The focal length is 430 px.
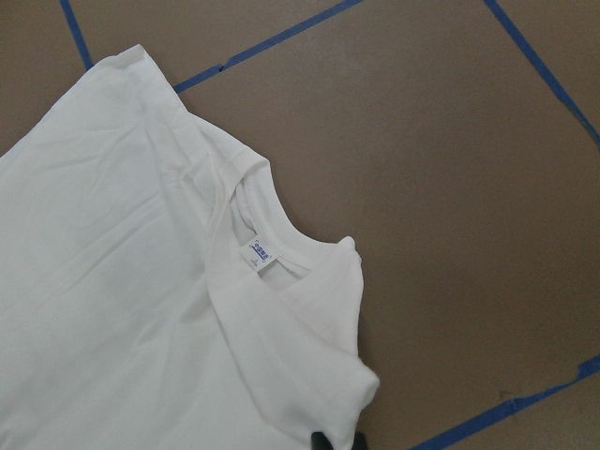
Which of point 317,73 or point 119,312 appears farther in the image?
point 317,73

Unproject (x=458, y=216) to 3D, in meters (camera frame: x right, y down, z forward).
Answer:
(0.135, -0.006, 0.372)

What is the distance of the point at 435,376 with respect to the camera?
0.34 m

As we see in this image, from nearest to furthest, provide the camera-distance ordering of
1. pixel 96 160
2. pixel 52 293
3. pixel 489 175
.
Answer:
1. pixel 489 175
2. pixel 52 293
3. pixel 96 160

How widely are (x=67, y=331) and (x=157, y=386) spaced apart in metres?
0.10

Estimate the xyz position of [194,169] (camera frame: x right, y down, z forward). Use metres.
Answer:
(-0.103, -0.052, 0.417)

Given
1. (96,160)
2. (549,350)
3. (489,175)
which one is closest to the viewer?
(549,350)

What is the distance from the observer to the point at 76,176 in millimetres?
433

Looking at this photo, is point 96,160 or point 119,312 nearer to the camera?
point 119,312

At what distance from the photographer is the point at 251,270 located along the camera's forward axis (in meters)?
0.37

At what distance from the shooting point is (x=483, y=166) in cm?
38.1

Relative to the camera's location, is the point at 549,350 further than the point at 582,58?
No

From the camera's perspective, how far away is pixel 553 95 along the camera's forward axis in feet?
1.28

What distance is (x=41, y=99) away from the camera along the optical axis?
467 millimetres

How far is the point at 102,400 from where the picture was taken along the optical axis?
37.1cm

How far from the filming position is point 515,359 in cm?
33.7

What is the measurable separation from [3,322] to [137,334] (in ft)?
0.44

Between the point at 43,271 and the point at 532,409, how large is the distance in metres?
0.44

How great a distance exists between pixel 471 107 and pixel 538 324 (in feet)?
0.65

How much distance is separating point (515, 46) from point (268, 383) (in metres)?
0.38

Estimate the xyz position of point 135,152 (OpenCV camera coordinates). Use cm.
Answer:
(-16.5, -7.1, 43.1)

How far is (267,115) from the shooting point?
42.3cm

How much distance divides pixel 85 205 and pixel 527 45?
17.67 inches
